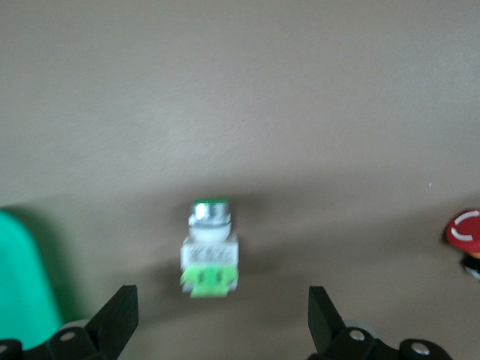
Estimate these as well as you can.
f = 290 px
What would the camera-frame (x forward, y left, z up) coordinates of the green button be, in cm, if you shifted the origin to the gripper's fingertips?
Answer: (1.9, 1.0, 1.6)
